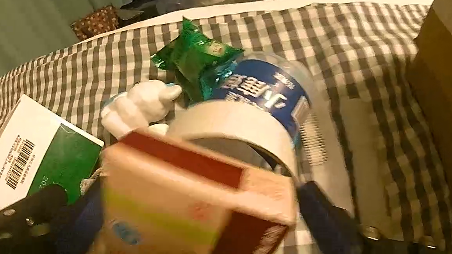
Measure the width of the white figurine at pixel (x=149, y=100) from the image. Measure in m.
0.03m.
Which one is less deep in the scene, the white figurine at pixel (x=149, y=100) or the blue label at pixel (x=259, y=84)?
The blue label.
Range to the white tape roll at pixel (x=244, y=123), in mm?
121mm.
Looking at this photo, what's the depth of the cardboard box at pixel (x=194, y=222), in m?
0.08m.
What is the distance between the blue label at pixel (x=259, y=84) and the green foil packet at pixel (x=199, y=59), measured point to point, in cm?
7cm.
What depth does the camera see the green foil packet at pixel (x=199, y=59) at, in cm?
20cm.
